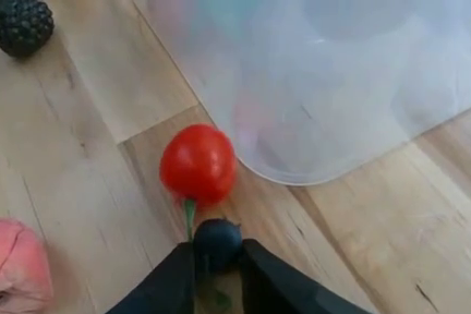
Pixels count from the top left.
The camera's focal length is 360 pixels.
### If a robot misplaced the red cherry at (198, 164) onto the tupperware at (345, 98)'s location, which direction in the image fixes it, right or left?
A) right
B) left
B)

### Turning the photo 90 degrees so its left edge becomes the bottom, would the tupperware at (345, 98) be above or below the gripper?
A) above
B) below
A)

### If the image is read out row by row starting from the top, is the small dark berry at (216, 240) reached after the red cherry at (198, 164)?
A) no
B) yes
B)

